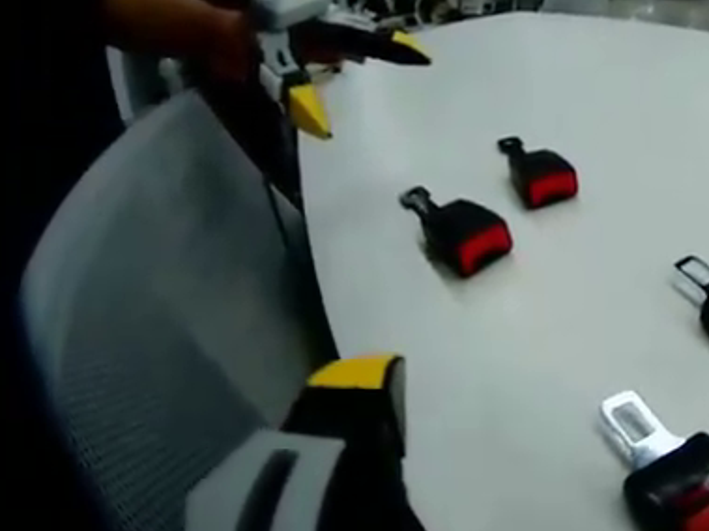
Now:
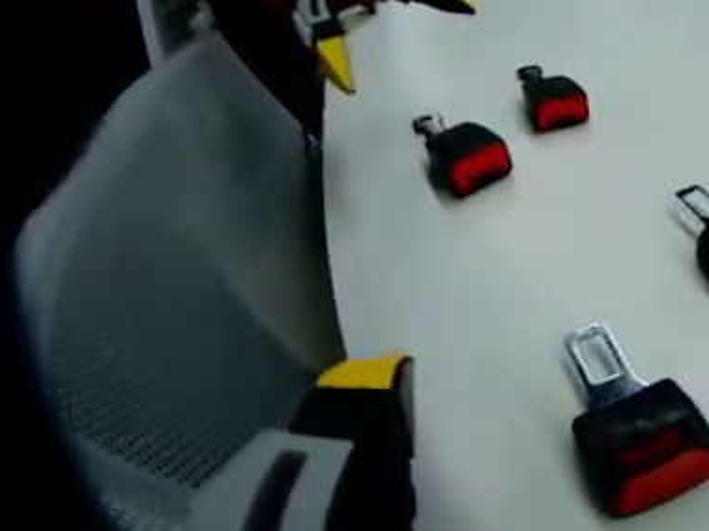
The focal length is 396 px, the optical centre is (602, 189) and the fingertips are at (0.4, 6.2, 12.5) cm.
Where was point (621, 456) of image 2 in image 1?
[677, 502]
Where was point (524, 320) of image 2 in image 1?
[551, 394]
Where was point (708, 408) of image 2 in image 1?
out of view
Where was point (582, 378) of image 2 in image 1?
[622, 441]
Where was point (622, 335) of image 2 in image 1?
[648, 399]
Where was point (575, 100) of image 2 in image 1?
[564, 175]
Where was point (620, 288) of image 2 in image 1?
[637, 357]
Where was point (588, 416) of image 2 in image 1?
[638, 473]
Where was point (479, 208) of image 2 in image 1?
[485, 287]
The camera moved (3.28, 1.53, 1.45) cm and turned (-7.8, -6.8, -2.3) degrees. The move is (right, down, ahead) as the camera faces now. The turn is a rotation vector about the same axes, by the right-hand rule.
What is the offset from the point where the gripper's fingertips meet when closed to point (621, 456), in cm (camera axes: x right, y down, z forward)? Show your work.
In image 1: (677, 502)
Lens distortion: too large to triangulate
Depth ≈ 11.6 cm
Right of the camera ≈ 0.7 cm
Down from the camera ≈ 9.4 cm
Offset = (right, down, depth) − fingertips = (0.7, 9.4, 11.6) − (0.4, 6.2, 12.5) = (0.3, 3.2, -0.9) cm
If I closed now, would that point be between the fingertips? no
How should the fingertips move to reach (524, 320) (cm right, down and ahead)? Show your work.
In image 1: (551, 394)
Lens distortion: large, but it has little effect on this depth
Corrected for the turn = (551, 394) rotated by (7.8, 6.8, 2.3) degrees = (593, 327)
Shift in x = 593 − 524 = 69 px
Pixels from centre = 593 − 602 = -9 px
Depth = (focal length × move right − pixels from centre × move ahead) / shift = (396 × 3.28 − (-9) × 1.45) / 69 = (1298.88 − (-13.05)) / 69 = 1311.93 / 69 = 19.0 cm
Right of the camera ≈ -3.9 cm
Down from the camera ≈ 6.6 cm
Offset = (right, down, depth) − fingertips = (-3.9, 6.6, 19.0) − (0.4, 6.2, 12.5) = (-4.3, 0.4, 6.5) cm
If I closed now, would that point be between the fingertips? no
